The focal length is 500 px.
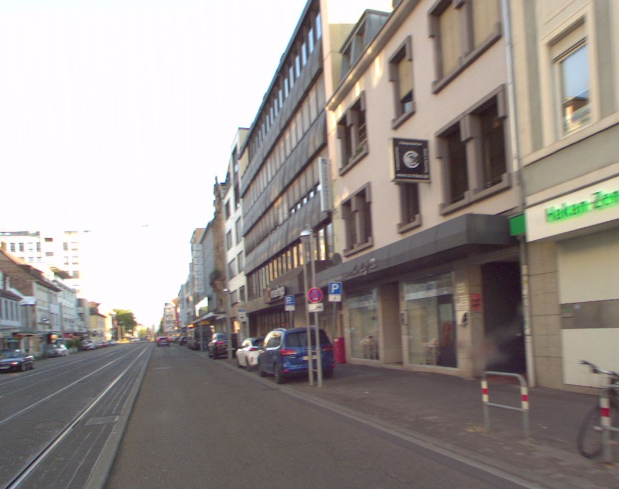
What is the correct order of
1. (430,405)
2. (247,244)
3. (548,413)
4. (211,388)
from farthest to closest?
(247,244) > (211,388) > (430,405) > (548,413)

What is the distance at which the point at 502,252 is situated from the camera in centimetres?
1125

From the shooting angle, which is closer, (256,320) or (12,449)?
(12,449)

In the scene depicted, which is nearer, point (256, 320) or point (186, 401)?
point (186, 401)

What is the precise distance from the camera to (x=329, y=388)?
12657 millimetres

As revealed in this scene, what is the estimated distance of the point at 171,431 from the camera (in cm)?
801

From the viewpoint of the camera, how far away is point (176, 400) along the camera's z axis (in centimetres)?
1230

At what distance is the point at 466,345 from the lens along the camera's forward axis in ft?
41.1

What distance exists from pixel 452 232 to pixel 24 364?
30724 millimetres

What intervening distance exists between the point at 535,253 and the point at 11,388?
18170mm

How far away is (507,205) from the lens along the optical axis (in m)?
11.4

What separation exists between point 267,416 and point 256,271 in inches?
1268

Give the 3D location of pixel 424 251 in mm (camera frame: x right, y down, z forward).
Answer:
(2831, 181, 11983)

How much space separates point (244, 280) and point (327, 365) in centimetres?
3159

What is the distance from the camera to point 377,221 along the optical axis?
1823cm

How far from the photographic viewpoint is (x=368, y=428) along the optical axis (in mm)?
7421

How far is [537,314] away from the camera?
10.2 m

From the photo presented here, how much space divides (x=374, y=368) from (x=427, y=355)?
209cm

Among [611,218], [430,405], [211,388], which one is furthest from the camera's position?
[211,388]

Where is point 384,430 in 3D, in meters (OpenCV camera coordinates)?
(1.14, 2.76, 7.11)

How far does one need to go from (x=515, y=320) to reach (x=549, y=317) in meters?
3.22

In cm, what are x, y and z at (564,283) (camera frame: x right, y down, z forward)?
(515, 77, 952)
